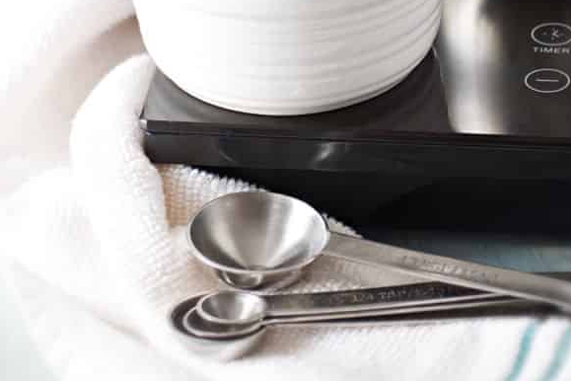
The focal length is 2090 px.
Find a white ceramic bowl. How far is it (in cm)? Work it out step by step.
Pixel: (289, 20)
Edges: (138, 14), (440, 2)
Apparent size = sqrt((440 - 138)^2 + (14 - 2)^2) = 302 px
Real size: about 10.1 cm
Depth = focal length * real size / apparent size = 2090 * 10.1 / 302 = 69.9 cm
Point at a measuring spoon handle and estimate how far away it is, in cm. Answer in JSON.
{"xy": [398, 296], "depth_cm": 66.7}
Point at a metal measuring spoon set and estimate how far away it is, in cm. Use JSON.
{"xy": [304, 235], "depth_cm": 68.8}
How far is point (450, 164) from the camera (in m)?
0.695
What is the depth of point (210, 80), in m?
0.701
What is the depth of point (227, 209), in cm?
69.2
